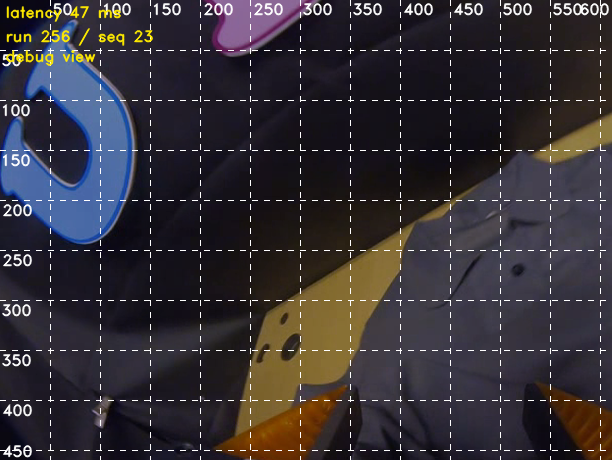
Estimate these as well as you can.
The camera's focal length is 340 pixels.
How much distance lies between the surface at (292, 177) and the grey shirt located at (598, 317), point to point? About 357 mm, straight-line.
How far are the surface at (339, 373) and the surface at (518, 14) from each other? Best guess: 508 mm.
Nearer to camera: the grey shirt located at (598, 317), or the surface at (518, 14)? The grey shirt located at (598, 317) is the nearer one.
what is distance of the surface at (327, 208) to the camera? I'd estimate 437 mm.
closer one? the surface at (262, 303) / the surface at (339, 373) It's the surface at (339, 373).
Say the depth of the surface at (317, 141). It's roughly 352 mm from the lens.
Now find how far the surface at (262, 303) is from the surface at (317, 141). Best guess: 411 mm.
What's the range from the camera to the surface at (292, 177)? 393 mm from the camera.
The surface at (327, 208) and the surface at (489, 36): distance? About 307 mm apart.
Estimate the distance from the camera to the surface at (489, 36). I'd estimate 235 mm.
